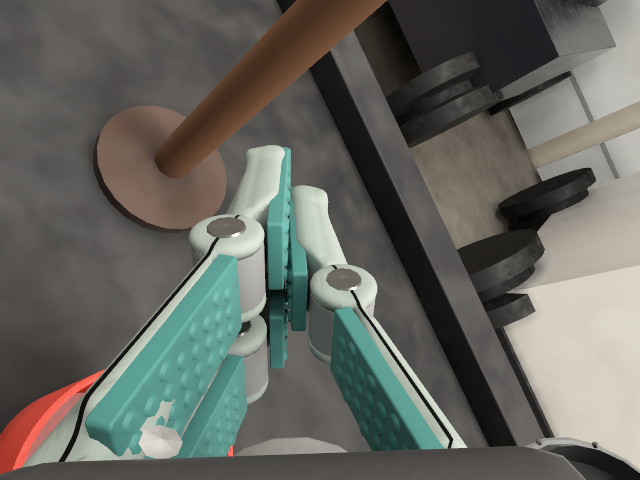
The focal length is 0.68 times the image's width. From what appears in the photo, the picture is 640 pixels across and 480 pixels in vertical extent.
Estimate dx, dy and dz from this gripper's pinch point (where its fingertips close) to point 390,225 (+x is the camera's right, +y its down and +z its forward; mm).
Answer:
(73, -12, 268)

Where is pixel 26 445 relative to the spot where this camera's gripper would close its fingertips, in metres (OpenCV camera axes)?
(-0.071, 0.058, -0.011)

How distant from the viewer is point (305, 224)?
0.12 meters

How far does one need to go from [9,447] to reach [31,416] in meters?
0.01

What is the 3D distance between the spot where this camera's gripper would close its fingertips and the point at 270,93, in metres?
0.09

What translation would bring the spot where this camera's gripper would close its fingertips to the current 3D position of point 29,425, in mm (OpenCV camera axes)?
(-78, 57, 1)

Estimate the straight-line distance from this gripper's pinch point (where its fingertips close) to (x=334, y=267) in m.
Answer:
0.03

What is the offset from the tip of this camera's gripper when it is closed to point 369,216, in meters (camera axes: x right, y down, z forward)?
(0.054, -0.020, 0.264)

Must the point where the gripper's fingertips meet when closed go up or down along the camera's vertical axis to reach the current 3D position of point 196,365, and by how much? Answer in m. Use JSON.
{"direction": "down", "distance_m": 0.022}

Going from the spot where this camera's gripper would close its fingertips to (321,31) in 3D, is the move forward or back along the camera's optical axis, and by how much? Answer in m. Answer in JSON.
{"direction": "forward", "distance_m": 0.029}

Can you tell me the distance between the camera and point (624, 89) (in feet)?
9.38

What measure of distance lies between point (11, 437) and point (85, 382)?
0.143 feet

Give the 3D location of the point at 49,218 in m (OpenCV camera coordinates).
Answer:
(-0.136, -0.011, 0.223)

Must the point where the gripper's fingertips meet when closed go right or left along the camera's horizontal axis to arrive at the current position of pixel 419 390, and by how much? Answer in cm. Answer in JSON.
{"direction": "right", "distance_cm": 2.6}

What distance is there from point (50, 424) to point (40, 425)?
8.2 cm

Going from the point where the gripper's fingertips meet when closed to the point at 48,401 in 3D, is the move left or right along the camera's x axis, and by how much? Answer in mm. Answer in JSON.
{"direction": "left", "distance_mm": 79}

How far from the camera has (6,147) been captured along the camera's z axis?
220mm

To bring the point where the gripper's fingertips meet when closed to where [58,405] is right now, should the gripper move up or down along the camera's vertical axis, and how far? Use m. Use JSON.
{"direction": "down", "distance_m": 0.050}

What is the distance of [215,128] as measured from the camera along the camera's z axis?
0.22 m

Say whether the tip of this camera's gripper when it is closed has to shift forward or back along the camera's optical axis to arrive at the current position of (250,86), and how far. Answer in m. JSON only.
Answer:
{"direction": "forward", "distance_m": 0.058}
